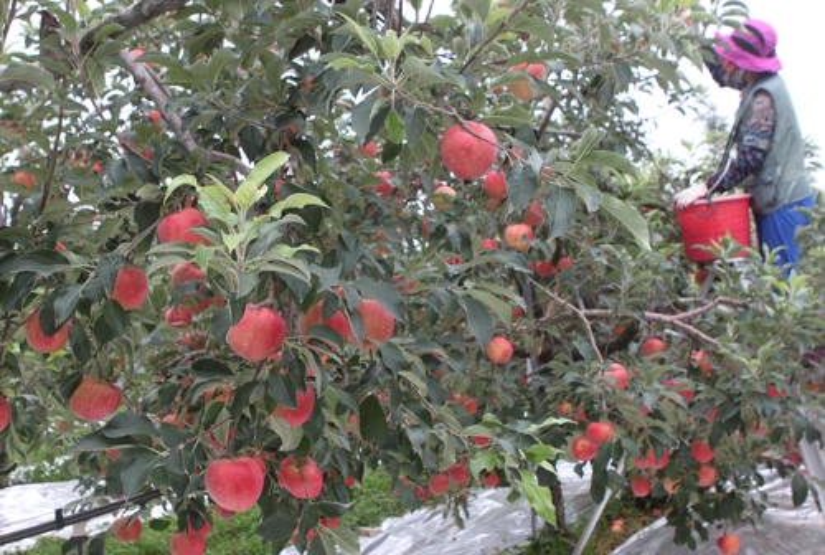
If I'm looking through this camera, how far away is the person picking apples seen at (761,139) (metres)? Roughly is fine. 4.40 metres
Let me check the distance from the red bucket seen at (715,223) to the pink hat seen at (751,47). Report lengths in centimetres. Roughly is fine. 72 centimetres
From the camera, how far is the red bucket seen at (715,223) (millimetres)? 4374 millimetres
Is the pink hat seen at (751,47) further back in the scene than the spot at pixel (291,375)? Yep
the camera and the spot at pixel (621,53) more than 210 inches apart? Nope
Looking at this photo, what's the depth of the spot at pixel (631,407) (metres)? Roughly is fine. 3.49 metres
